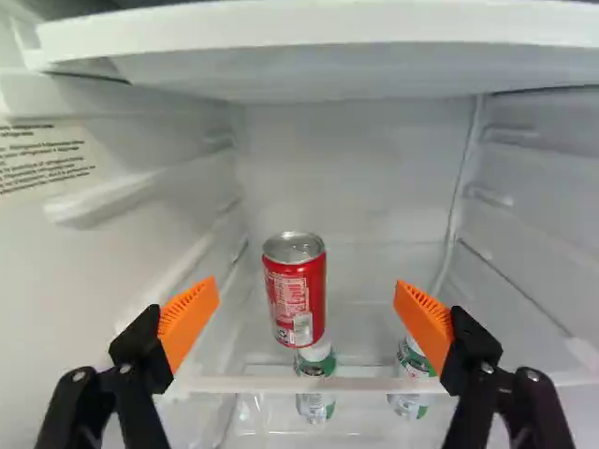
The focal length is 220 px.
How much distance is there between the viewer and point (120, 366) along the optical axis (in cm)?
9.7

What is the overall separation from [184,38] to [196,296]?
0.445ft

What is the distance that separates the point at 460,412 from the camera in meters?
0.085

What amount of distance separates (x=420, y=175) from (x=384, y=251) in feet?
0.487

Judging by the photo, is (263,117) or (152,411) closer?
(152,411)

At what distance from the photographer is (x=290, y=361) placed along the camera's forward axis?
39.6 centimetres

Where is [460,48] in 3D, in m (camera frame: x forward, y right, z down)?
(0.095, 0.065, -0.082)

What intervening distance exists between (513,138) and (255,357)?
0.511m

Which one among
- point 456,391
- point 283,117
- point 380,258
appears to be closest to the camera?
point 456,391

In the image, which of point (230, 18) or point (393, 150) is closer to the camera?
point (230, 18)

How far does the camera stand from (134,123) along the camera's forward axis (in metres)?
0.159

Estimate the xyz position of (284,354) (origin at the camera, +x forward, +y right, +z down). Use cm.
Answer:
(40.3, -4.6, 21.7)

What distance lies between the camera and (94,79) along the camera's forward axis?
0.125 m

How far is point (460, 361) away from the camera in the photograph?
4.24 inches

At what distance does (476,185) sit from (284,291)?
0.352 meters

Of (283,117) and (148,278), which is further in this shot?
(283,117)

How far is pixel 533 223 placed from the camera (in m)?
0.261

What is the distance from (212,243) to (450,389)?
26.4 centimetres

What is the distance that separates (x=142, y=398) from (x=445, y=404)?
39.8 centimetres

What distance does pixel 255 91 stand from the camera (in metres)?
0.198

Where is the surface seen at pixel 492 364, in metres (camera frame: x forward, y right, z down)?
(0.103, 0.086, 0.061)

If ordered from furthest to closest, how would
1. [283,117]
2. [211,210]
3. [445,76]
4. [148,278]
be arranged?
[283,117] → [211,210] → [148,278] → [445,76]

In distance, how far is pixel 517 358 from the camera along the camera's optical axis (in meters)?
0.281
